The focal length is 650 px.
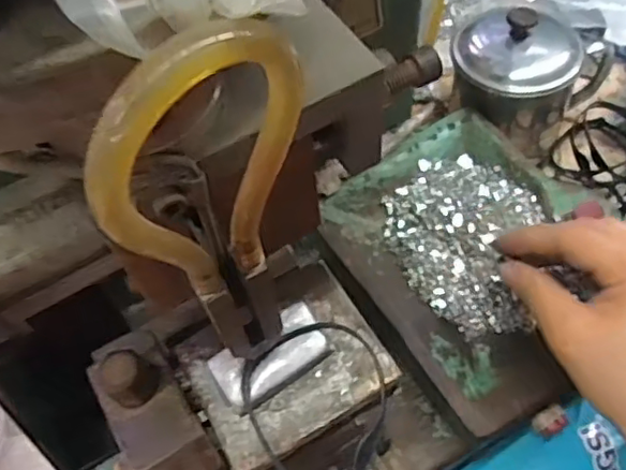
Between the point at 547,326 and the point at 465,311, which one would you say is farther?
the point at 465,311

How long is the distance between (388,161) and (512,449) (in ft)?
0.70

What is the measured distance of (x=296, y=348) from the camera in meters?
0.26

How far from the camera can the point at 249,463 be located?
0.835 ft

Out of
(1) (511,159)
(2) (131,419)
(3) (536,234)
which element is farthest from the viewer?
(1) (511,159)

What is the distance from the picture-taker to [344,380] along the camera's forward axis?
0.27 m

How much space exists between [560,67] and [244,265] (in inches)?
15.13

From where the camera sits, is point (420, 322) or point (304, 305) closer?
point (304, 305)

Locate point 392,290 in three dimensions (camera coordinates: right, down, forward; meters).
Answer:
(0.051, 0.035, 0.416)

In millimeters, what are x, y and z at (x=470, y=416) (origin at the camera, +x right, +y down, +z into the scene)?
(89, 103, 368)

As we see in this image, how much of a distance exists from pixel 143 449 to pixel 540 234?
0.752 feet

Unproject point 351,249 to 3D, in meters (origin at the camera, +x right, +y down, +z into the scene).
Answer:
(0.025, 0.010, 0.431)

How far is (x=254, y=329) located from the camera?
0.806 feet

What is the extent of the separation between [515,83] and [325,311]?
31.0 centimetres

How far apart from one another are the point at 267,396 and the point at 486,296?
0.20 metres

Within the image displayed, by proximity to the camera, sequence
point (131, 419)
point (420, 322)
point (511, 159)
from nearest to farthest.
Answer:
point (131, 419)
point (420, 322)
point (511, 159)

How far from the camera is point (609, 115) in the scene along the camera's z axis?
0.59 meters

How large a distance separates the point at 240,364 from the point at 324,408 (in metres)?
0.04

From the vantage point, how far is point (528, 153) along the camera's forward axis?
561mm

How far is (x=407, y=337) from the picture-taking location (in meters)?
0.39

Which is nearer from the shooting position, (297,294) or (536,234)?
(297,294)

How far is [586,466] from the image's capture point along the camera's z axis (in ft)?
1.38

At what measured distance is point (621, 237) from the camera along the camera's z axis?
0.33m
